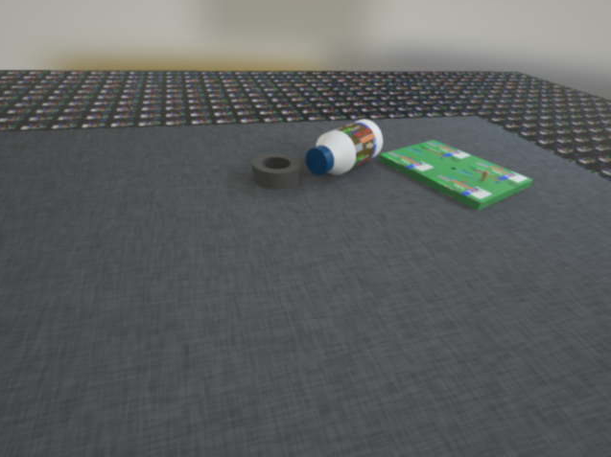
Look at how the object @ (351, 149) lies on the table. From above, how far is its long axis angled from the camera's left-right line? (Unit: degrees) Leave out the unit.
51

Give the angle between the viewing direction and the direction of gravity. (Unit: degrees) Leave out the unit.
56

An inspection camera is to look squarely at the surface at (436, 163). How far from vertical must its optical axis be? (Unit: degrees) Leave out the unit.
0

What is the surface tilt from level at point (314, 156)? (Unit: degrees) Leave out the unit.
90

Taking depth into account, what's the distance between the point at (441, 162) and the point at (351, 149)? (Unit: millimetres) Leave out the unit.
131

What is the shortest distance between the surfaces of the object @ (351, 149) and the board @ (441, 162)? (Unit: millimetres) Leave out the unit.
7

